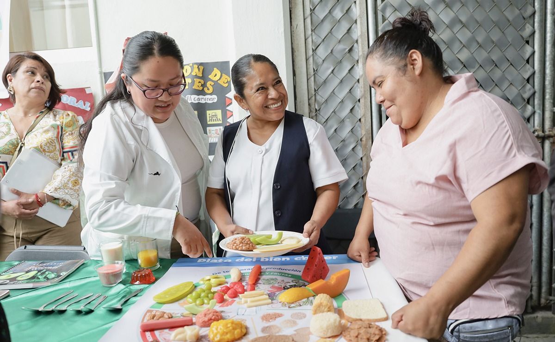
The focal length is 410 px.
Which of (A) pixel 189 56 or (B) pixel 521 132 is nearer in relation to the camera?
(B) pixel 521 132

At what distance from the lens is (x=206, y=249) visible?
166cm

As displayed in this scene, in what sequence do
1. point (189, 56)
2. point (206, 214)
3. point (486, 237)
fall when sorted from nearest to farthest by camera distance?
point (486, 237), point (206, 214), point (189, 56)

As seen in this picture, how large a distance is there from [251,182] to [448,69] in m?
1.77

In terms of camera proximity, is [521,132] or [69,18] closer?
[521,132]

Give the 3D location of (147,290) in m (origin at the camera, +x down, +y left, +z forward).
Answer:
(0.41, 0.45, 1.42)

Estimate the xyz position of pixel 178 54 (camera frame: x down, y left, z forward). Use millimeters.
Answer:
(-516, 438, 1828)

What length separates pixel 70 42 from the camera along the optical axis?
11.6 feet

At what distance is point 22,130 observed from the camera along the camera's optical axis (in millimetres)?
3010

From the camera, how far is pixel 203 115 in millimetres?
3293

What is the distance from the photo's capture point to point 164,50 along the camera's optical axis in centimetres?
176

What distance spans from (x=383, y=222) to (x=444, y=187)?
1.03 ft

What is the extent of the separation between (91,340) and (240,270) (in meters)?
0.57

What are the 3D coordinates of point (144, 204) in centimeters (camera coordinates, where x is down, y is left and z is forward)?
(15, 59, 185)

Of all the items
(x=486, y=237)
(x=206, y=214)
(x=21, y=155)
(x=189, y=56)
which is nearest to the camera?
(x=486, y=237)

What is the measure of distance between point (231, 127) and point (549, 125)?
228cm

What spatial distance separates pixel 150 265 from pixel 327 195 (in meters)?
0.87

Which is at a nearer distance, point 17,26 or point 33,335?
point 33,335

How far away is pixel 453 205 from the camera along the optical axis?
1201mm

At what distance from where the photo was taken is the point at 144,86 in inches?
69.2

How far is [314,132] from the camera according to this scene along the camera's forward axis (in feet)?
6.70

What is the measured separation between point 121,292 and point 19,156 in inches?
72.0

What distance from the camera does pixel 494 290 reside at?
1.23 meters
